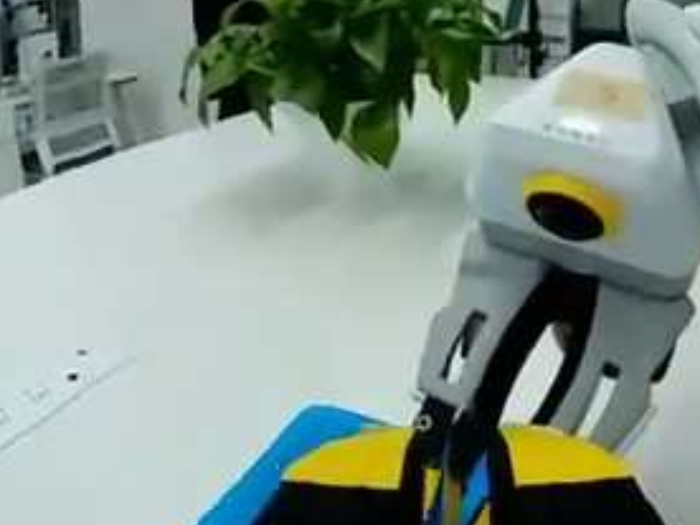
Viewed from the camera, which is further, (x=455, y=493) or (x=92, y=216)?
(x=92, y=216)

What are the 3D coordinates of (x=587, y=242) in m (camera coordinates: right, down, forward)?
(0.066, -0.005, 0.140)

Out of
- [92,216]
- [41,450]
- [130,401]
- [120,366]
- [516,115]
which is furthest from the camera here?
[92,216]

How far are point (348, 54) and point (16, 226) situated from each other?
1.774ft

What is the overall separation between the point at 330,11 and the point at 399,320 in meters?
0.379

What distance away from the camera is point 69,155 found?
8.067 feet

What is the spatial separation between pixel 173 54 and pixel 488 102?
7.752 ft

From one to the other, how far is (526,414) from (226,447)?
190 millimetres

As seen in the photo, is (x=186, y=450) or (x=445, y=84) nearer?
(x=186, y=450)

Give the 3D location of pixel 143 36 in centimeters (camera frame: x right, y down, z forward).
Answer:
(-134.8, -133.2, 296.2)

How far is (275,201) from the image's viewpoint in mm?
716

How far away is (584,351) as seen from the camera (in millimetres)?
159

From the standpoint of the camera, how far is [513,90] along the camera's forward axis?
1445mm

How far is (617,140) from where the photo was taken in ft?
0.375

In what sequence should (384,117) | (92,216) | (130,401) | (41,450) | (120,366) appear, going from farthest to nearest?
1. (92,216)
2. (384,117)
3. (120,366)
4. (130,401)
5. (41,450)

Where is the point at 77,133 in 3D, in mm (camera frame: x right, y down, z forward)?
(-1465, -612, 2508)

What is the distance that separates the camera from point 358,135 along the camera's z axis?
23.70 inches

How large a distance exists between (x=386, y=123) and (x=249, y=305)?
266 mm

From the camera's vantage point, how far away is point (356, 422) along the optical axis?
0.871 ft

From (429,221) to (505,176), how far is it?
48.5 centimetres

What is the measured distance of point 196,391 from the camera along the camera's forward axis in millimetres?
368

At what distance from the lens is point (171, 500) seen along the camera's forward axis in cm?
28.0

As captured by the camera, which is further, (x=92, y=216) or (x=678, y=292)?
(x=92, y=216)
